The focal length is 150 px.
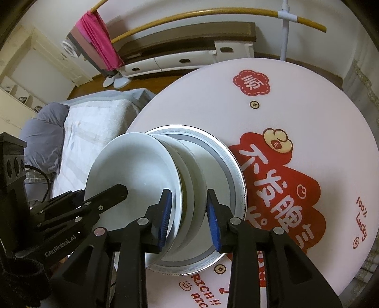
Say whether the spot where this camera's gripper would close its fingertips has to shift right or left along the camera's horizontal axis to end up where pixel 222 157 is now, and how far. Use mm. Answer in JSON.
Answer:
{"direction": "right", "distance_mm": 39}

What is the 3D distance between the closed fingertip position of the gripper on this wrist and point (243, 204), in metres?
0.062

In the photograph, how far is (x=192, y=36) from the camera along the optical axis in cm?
83.6

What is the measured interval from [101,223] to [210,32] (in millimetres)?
1230

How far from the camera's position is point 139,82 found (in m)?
1.506

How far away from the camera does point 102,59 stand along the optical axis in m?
1.168

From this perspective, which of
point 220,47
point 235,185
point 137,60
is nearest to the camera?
point 235,185

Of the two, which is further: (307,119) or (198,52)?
(198,52)

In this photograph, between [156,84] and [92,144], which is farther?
[156,84]

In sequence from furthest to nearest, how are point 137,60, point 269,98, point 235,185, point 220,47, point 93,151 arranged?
point 137,60 → point 220,47 → point 93,151 → point 269,98 → point 235,185

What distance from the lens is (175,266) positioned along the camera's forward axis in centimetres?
14.4

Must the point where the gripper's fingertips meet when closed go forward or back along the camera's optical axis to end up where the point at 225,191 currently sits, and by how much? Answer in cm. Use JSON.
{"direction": "forward", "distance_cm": 3.3}

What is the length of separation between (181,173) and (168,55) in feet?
4.263

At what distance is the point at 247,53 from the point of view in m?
0.794

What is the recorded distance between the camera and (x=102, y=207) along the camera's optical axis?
0.128 m

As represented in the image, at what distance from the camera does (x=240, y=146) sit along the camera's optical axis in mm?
199

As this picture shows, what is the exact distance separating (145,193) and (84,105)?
1.043 m

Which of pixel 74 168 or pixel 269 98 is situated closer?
pixel 269 98

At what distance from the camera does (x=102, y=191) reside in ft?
0.482

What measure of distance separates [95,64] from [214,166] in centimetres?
195.4

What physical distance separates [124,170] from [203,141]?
10.2 cm

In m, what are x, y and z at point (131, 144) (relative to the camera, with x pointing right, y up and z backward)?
(-0.055, 0.011, -0.138)

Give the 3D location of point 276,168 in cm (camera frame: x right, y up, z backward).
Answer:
(12.3, -1.7, -17.2)

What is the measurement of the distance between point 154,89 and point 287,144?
145.8 cm

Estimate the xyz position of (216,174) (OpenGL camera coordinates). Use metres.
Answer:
(0.036, -0.022, -0.172)

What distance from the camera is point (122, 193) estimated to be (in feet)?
0.506

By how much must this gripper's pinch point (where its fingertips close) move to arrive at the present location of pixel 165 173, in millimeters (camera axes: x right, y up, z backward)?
(-23, 19, -17)
